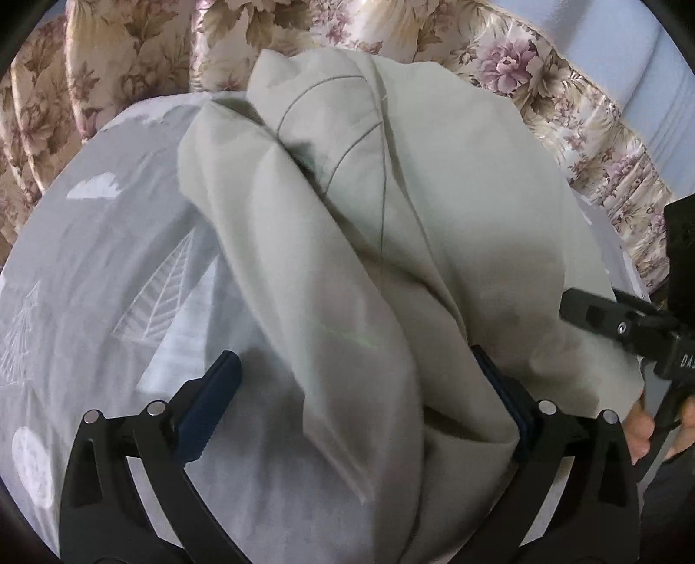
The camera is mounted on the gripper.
From where this photo was taken, how far away is pixel <484, 397>? [inches] A rough figure will do. Write numbers in words.

Three inches

Tell me how far into the scene pixel <223, 259> sits, measured from the camera. [inches] A rough figure will do. Write numbers in words.

Five inches

From the viewpoint of this shot, is pixel <322, 488> under 5.1 inches away? Answer yes or no.

Yes

Tell me how far it is between pixel <330, 241> and pixel <322, 488>. [inches] A rough figure will do. Write numbers in words.

Four inches

What is the distance between the camera and pixel <128, 214>? [inches] A rough figure will do. Write numbers in words.

Five inches

How far does pixel <390, 452> lie from the point of view of this shot? [inches] A rough figure will do. Write numbers in words.

Three inches

